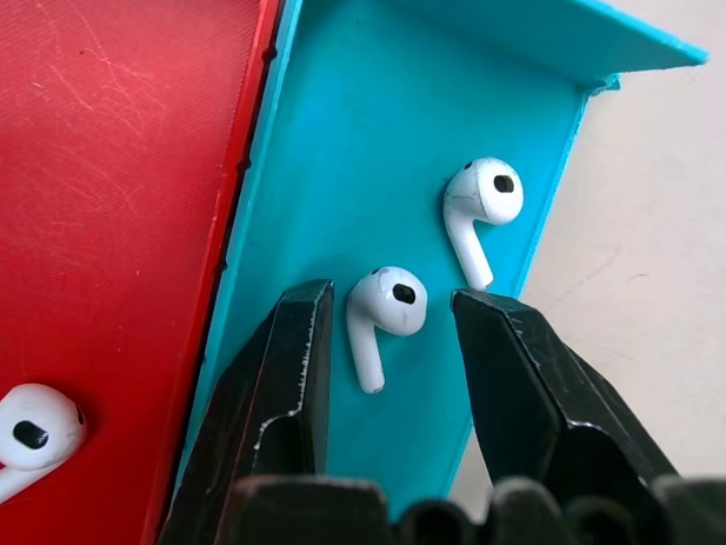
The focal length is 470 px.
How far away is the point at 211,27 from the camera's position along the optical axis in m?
0.09

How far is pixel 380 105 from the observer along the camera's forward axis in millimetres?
99

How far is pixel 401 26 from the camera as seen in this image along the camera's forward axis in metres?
0.10

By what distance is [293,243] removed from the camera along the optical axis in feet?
0.32

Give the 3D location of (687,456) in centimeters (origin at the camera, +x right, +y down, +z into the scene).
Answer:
(9.9, 5.6, 14.0)

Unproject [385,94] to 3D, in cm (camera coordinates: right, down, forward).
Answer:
(0.5, -3.8, 9.9)

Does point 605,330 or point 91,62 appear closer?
point 91,62

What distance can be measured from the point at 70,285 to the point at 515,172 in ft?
0.31

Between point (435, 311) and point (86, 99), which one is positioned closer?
point (86, 99)

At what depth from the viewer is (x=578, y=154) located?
11.1 centimetres

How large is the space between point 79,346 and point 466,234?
0.278ft

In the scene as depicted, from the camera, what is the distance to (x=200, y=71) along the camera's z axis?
89mm

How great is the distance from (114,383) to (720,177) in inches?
6.17

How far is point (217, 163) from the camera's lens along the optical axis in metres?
0.09

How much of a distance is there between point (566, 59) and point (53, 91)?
101 mm

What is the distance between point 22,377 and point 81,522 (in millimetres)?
34

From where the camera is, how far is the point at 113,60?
8.6cm

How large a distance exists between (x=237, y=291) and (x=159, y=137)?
0.111ft

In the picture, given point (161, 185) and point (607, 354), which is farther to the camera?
point (607, 354)

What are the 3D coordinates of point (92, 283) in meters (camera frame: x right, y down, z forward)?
(-0.054, 0.002, 0.091)

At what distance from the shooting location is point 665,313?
0.13m
